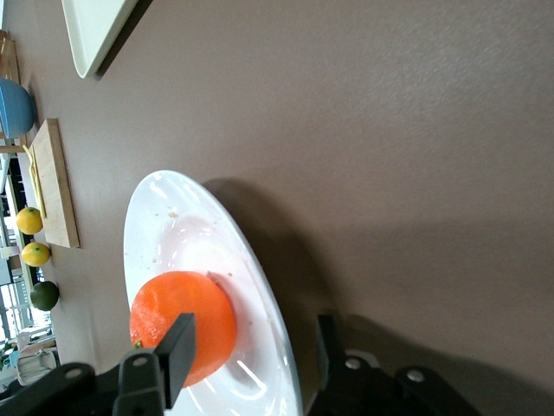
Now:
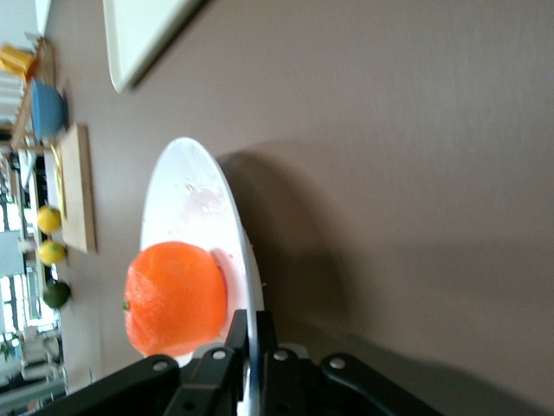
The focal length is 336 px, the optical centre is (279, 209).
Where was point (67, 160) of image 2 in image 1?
[40, 158]
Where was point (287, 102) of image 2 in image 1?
[248, 72]
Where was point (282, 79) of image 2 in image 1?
[241, 49]
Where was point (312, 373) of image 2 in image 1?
on the gripper
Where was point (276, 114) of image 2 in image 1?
[238, 85]
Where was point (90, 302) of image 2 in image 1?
[79, 299]
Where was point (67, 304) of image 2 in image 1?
[57, 304]
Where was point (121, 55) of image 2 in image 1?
[83, 41]
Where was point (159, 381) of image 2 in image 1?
on the gripper
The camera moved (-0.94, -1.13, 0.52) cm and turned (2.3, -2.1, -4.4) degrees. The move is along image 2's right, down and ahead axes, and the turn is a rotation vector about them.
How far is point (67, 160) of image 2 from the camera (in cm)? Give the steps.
Match in image 1: (40, 158)
Lens distortion: small
With the camera's turn undone = (40, 158) rotated by (-2.3, 2.1, 4.4) degrees = (63, 156)
Disparity in x = 63 - 67 = -4 px, too small to triangulate
Depth ≈ 73.4 cm
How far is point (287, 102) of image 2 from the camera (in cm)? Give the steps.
Match in image 1: (248, 72)
Lens distortion: small
With the camera's turn undone = (248, 72) rotated by (-2.3, 2.1, 4.4) degrees = (271, 86)
Disparity in x = 271 - 287 = -16 px
Pixels from centre = 271 - 279 = -8 px
Depth = (focal length · move right - pixels from centre · move ahead) / disparity = (336 · (-0.94) - (-8) · 0.52) / (-16) = (-315.84 - (-4.16)) / (-16) = -311.68 / (-16) = 19.5 cm
